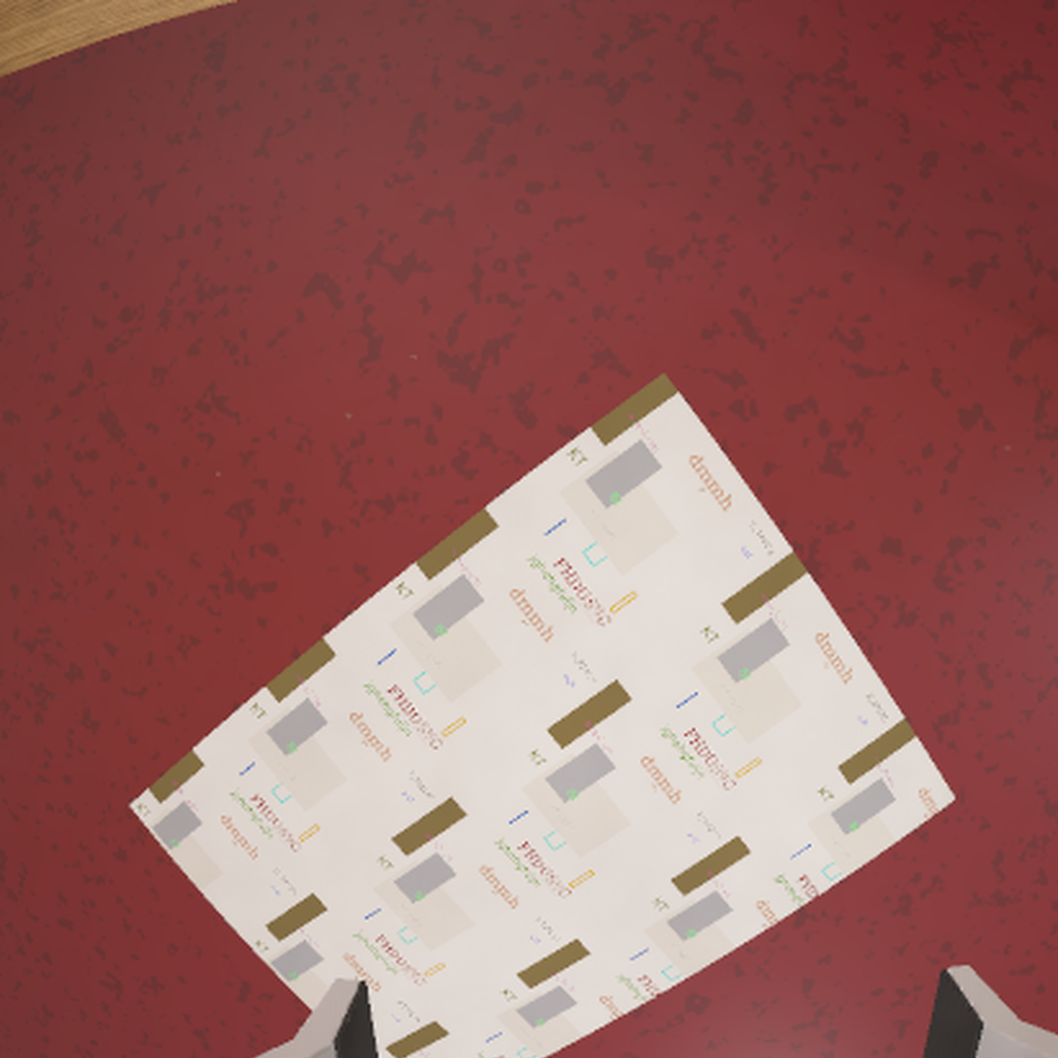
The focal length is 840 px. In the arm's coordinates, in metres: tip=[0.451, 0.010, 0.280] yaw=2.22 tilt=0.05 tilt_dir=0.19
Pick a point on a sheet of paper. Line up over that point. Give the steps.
Sheet of paper: pixel (552, 763)
Going straight down, the gripper lands at: (635, 706)
Gap right in the image ≈ -0.033 m
Gap up in the image ≈ -0.024 m
Image right, in the arm's axes = (cos(yaw), sin(yaw)) = (cos(2.22), sin(2.22)) = (-0.605, 0.797)
Image up, in the arm's axes = (-sin(yaw), cos(yaw)) = (-0.797, -0.605)
Move = gap right × image right + gap up × image up = -0.033 × (-0.605, 0.797) + (-0.024) × (-0.797, -0.605) = (0.039, -0.012) m
Target = tip + move = (0.451, 0.010) + (0.039, -0.012) = (0.490, -0.002) m
Distance to move = √(0.039² + (-0.012)²) = 0.041 m
Lined up before moving (within 0.02 m)? 0.041 ≥ 0.02, so no
